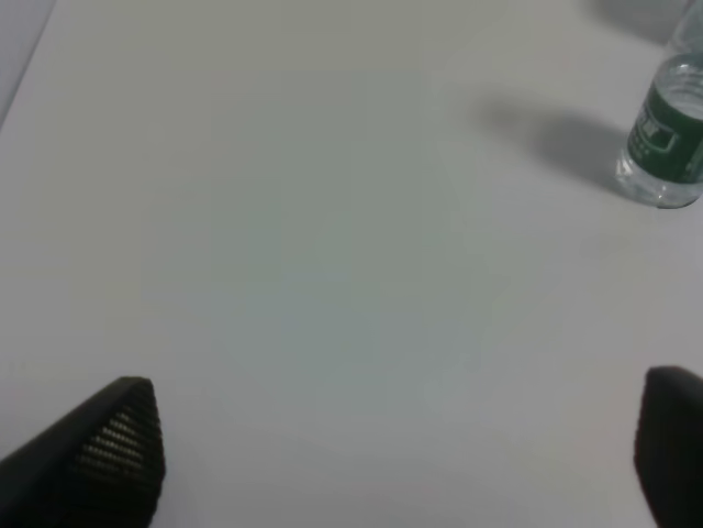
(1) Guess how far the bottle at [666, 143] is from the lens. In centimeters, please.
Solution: 39.9cm.
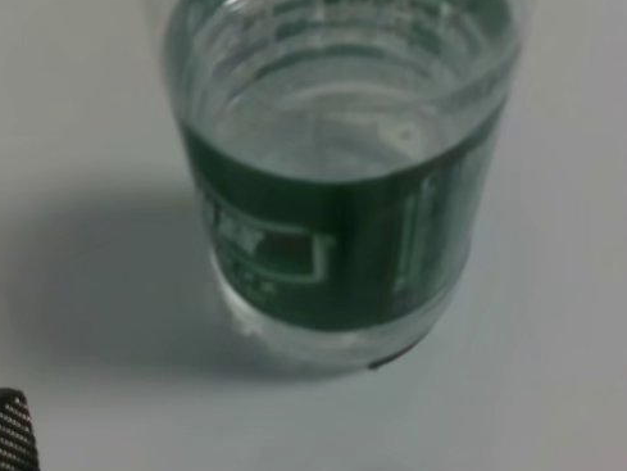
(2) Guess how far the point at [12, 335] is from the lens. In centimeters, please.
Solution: 17.1cm.
